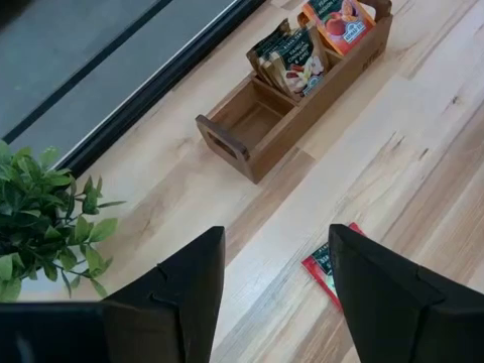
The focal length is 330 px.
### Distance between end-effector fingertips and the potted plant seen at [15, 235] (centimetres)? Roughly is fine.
26

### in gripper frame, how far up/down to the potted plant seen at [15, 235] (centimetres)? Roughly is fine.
down: 7

